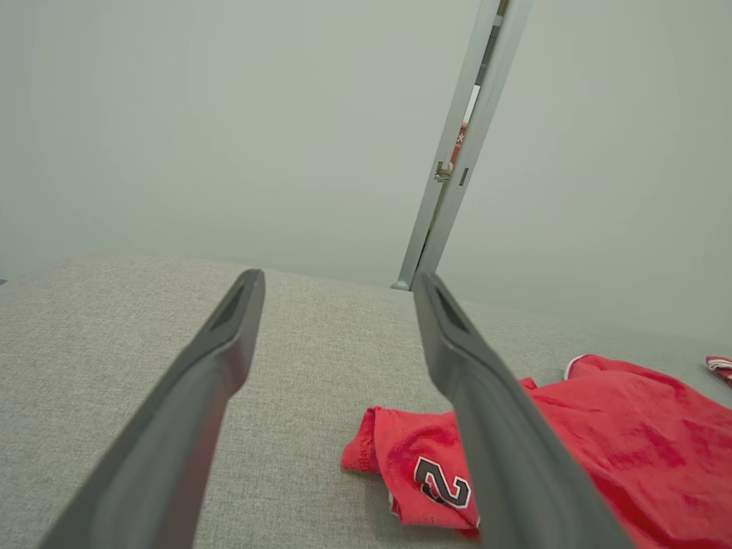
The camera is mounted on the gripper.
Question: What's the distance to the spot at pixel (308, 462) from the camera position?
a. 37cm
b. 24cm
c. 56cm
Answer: b

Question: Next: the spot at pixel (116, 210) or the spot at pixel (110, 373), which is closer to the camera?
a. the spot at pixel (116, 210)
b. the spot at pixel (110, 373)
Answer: b

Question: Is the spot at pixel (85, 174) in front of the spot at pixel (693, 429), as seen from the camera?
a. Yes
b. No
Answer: b

